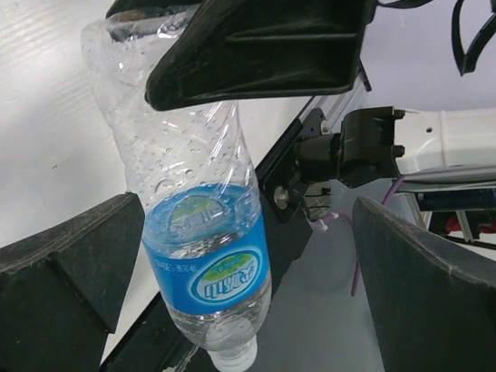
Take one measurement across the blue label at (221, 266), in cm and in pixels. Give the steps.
Physical span ≈ 4.7 cm
Endpoints: (159, 283), (267, 254)
Span in the image = √((267 - 159)² + (283 - 254)²) = 112 px
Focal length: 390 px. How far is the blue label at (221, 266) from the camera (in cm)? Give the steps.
Distance from the camera = focal length · physical span / span in the image = 390 · 4.7 / 112 = 16.4 cm
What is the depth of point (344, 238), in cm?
64.4
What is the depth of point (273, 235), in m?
0.49
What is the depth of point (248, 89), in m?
0.15
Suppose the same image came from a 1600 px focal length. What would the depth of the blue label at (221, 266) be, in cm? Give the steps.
Distance from the camera = focal length · physical span / span in the image = 1600 · 4.7 / 112 = 67.1 cm
